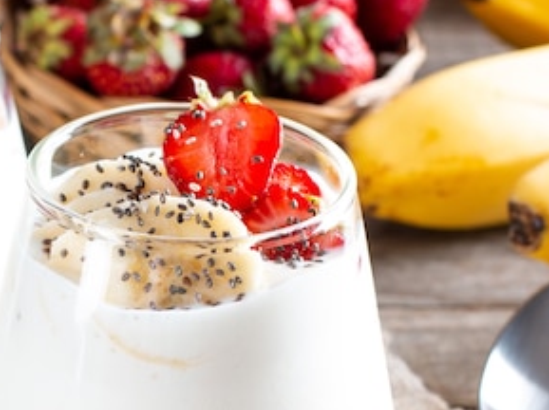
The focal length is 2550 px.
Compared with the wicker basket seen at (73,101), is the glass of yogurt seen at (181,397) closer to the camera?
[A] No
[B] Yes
[B]
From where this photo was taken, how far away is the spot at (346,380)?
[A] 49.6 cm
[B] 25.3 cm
[A]
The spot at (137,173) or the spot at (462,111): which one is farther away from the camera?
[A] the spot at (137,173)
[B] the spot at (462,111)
[B]
